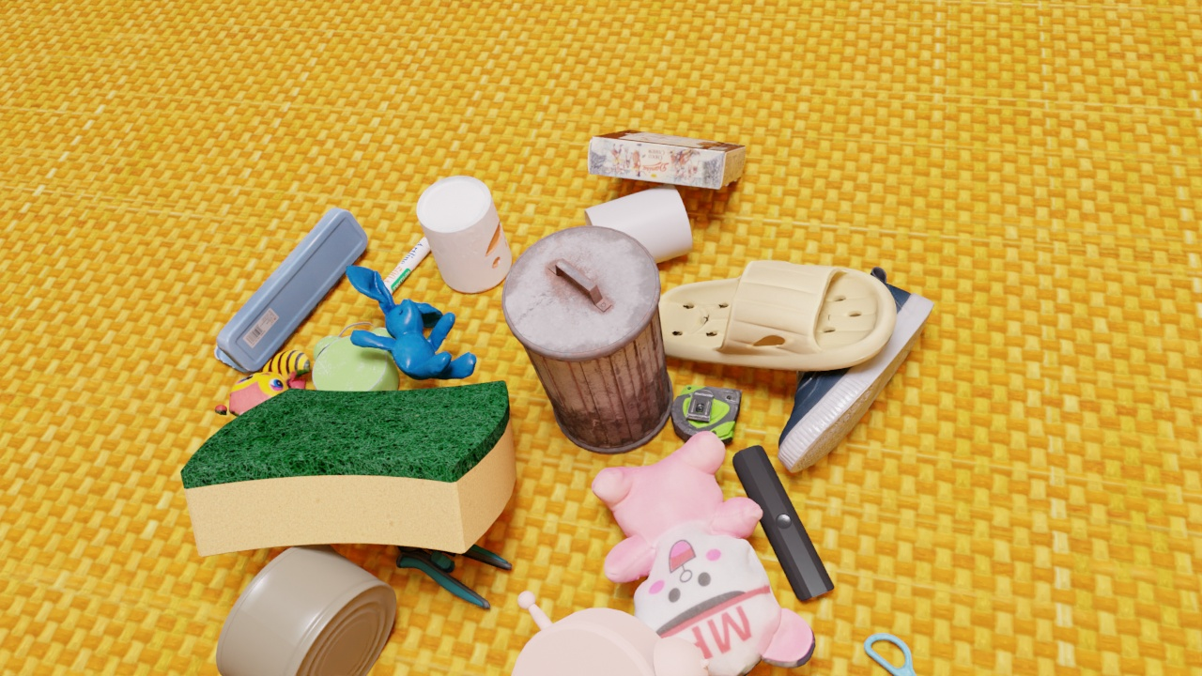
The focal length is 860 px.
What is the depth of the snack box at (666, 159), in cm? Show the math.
Edges: (588, 148), (744, 168)
Real size across the line of sight ≈ 17.4 cm
Size in the image = √((744 - 588)² + (168 - 148)²) = 157 px
Depth = focal length · real size / size in the image = 860 · 17.4 / 157 = 95.3 cm
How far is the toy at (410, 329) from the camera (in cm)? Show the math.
Edges: (347, 268), (472, 373)
Real size across the line of sight ≈ 16.4 cm
Size in the image = √((472 - 347)² + (373 - 268)²) = 163 px
Depth = focal length · real size / size in the image = 860 · 16.4 / 163 = 86.5 cm
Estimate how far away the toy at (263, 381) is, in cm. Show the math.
Edges: (215, 407), (311, 368)
Real size across the line of sight ≈ 10.7 cm
Size in the image = √((311 - 215)² + (407 - 368)²) = 104 px
Depth = focal length · real size / size in the image = 860 · 10.7 / 104 = 88.5 cm
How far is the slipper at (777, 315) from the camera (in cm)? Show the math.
Edges: (659, 304), (895, 325)
Real size across the line of sight ≈ 22.1 cm
Size in the image = √((895 - 659)² + (325 - 304)²) = 237 px
Depth = focal length · real size / size in the image = 860 · 22.1 / 237 = 80.2 cm
